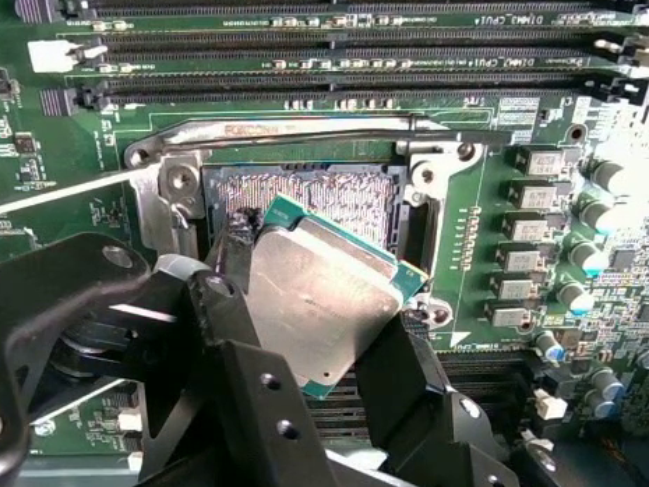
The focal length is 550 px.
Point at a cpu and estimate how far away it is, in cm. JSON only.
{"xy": [323, 302], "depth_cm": 14.5}
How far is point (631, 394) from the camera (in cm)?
21.2
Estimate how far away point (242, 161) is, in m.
0.159
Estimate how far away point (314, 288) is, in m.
0.143
